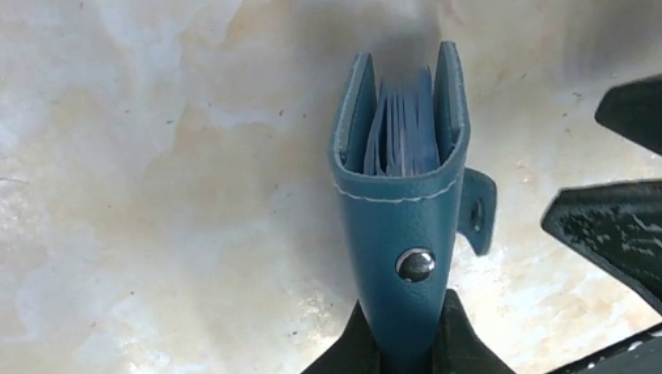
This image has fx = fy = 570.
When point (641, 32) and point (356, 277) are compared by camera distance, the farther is point (641, 32).
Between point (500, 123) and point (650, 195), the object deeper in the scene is point (500, 123).
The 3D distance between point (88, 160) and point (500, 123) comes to 116 millimeters.
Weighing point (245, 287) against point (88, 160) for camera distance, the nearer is point (88, 160).
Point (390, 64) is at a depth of 157 millimeters.
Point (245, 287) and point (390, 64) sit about 81 millimeters from each other.
